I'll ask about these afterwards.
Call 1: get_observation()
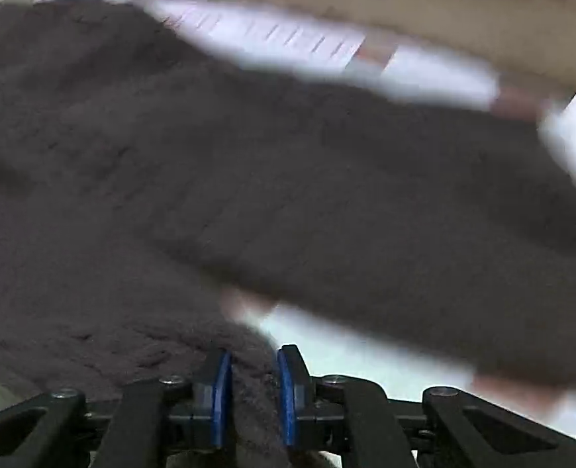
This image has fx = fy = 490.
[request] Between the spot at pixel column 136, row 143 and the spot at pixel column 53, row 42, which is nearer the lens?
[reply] spot at pixel column 136, row 143
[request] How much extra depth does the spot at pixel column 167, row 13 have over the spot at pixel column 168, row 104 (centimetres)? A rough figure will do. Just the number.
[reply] 26
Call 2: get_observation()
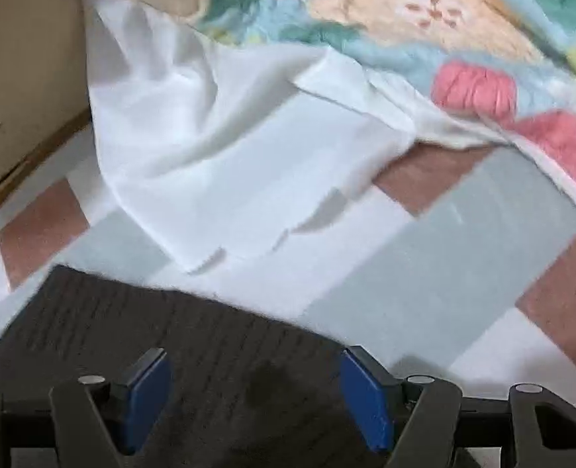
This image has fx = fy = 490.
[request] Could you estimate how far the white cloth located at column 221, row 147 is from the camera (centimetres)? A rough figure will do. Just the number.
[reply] 29
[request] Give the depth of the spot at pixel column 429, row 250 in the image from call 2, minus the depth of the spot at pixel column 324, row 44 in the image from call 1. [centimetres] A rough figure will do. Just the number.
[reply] -44
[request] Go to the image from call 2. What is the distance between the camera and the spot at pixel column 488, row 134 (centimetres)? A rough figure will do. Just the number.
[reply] 24
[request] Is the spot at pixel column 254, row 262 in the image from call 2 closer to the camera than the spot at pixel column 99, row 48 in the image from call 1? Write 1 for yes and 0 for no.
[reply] 1
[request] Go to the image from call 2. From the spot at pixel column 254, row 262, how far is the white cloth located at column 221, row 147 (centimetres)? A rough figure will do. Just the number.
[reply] 8
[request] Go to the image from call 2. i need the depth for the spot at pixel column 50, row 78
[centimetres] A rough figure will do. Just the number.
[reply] 33
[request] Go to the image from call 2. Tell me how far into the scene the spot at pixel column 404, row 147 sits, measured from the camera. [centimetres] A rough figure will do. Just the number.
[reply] 25
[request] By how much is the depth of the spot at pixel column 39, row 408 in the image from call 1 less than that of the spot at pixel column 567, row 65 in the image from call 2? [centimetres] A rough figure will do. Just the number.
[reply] 15
